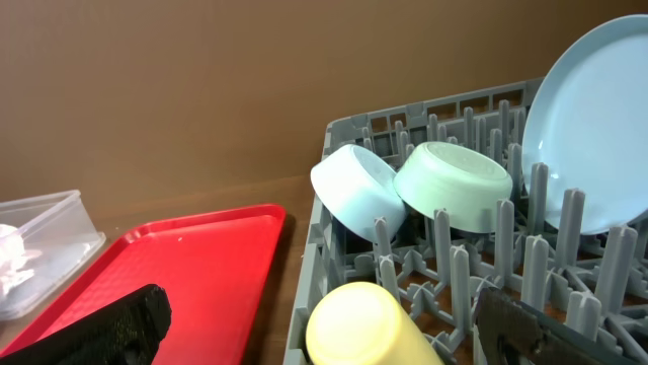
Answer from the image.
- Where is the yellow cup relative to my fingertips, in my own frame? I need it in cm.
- 2.2 centimeters to the right, 7.2 centimeters down and 5.2 centimeters forward to get there.
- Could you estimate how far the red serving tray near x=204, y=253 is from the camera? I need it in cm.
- About 47.2 centimeters.
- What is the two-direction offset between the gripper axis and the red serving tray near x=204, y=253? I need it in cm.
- To line the gripper up with the red serving tray near x=204, y=253 in its own frame, it should move 17.0 centimeters to the left and 21.9 centimeters down.
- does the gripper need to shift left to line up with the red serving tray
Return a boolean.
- True
